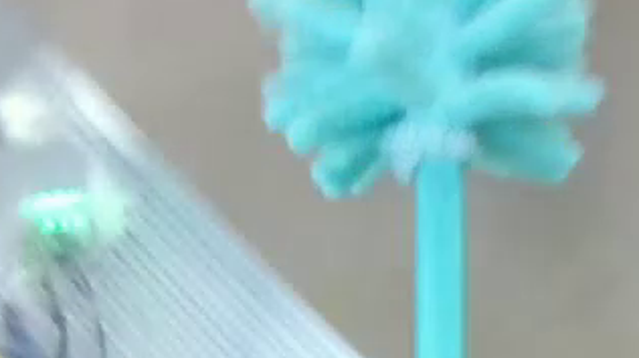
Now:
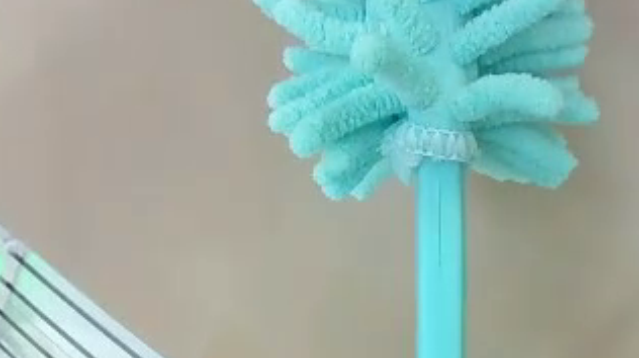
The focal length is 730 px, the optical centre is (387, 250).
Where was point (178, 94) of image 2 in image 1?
hidden
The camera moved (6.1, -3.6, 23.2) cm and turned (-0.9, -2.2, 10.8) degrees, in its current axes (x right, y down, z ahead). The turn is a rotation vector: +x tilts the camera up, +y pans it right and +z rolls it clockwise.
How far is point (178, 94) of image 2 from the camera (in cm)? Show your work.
Same point in image 1: hidden, so can't triangulate
Depth by eye ~ 37.1 cm
